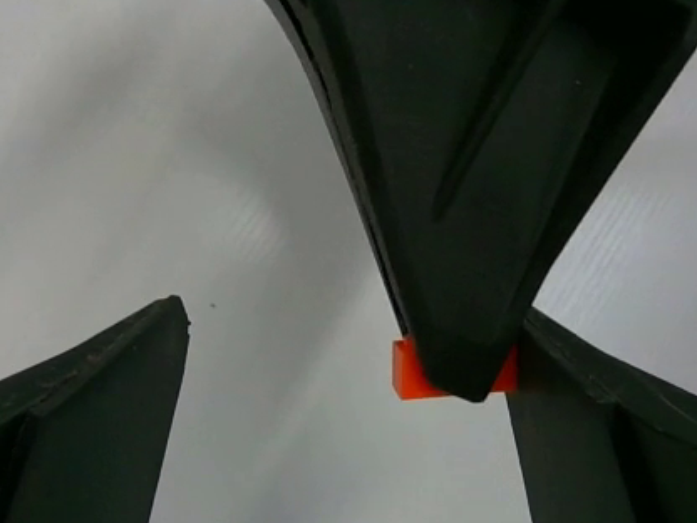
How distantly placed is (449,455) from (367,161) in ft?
0.824

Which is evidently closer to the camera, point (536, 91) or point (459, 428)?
point (536, 91)

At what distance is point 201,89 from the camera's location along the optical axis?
0.312 meters

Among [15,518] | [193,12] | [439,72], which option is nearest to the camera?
[15,518]

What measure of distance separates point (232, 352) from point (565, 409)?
235 mm

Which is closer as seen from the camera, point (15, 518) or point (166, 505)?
point (15, 518)

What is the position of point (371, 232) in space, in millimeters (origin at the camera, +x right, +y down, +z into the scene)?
(4, -6, 126)

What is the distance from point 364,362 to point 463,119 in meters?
0.224

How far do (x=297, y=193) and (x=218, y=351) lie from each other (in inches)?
3.30

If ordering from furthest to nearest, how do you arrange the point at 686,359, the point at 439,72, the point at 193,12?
the point at 686,359
the point at 193,12
the point at 439,72

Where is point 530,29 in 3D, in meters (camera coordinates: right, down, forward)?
(0.030, -0.039, 0.106)

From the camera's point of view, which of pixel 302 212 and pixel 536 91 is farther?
pixel 302 212

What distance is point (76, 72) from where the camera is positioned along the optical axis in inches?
12.01

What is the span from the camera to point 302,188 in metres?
0.319

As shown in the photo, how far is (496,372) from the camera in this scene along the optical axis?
0.125m

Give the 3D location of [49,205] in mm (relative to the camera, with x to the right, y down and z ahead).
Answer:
(-138, -26, 304)

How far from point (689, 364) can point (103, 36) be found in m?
0.341

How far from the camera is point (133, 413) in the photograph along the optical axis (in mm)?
120

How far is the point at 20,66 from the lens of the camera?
0.991 feet

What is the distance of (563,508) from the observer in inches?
4.01

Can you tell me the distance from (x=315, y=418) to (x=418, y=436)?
5.2 cm

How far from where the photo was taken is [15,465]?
82 mm

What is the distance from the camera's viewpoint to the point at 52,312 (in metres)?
0.305
